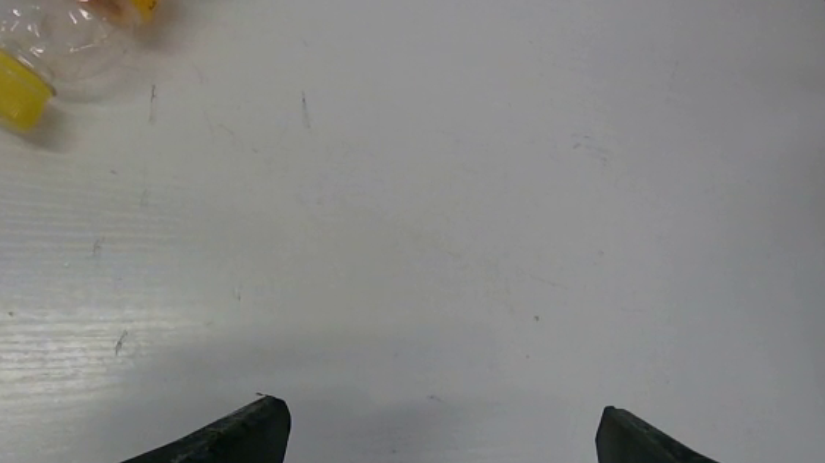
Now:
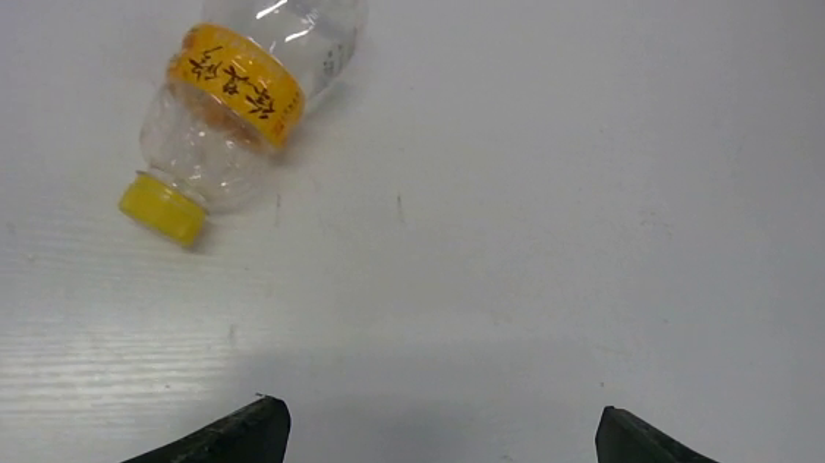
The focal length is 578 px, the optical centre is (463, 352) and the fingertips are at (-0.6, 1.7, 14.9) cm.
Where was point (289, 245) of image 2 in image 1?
[168, 146]
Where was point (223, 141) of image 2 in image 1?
[76, 8]
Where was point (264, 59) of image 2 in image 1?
out of view
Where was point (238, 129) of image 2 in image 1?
out of view
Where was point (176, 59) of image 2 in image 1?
out of view
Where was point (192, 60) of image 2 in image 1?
out of view
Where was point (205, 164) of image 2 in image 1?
[53, 34]
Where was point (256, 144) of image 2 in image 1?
[119, 15]
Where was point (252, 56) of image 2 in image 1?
out of view
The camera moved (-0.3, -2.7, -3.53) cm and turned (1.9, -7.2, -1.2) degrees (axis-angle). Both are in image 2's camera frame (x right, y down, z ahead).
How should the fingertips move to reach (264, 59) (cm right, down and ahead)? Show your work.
In image 1: out of view, so can't triangulate
Depth by eye ≈ 24.0 cm
Right of the camera ≈ -8.4 cm
Down from the camera ≈ -12.3 cm
Offset = (right, down, depth) - fingertips = (-8.4, -12.3, 24.0) - (-0.6, 1.7, 14.9) = (-7.8, -14.0, 9.1) cm
Would closing now pinch that exact spot? no
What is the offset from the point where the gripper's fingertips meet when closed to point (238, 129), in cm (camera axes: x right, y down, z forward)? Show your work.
In image 1: out of view, so can't triangulate
Depth by eye ≈ 26.2 cm
Right of the camera = (x - centre x) * depth / focal length = (238 - 463) * 26.2 / 578 = -10.2 cm
Down from the camera = (y - centre y) * depth / focal length = (129 - 352) * 26.2 / 578 = -10.1 cm
Offset = (right, down, depth) - fingertips = (-10.2, -10.1, 26.2) - (-0.6, 1.7, 14.9) = (-9.6, -11.8, 11.3) cm
Would closing now pinch that exact spot? no
